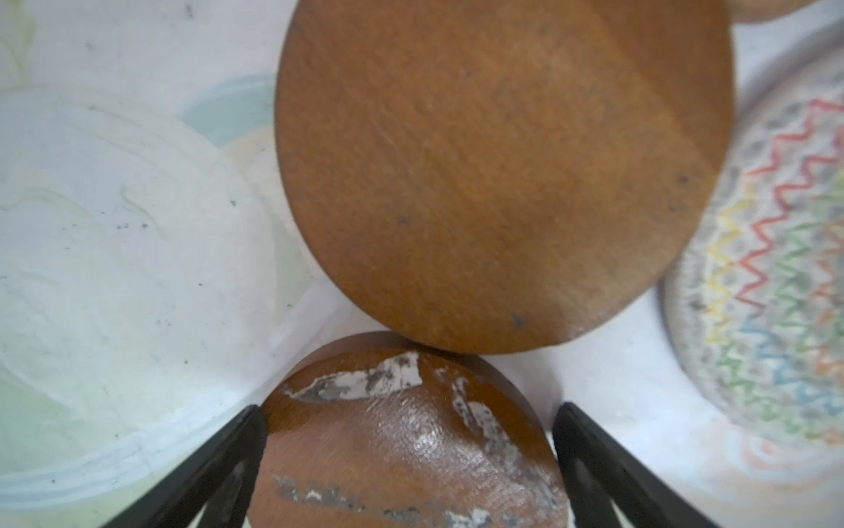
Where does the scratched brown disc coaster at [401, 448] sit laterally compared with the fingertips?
left: 0.002m
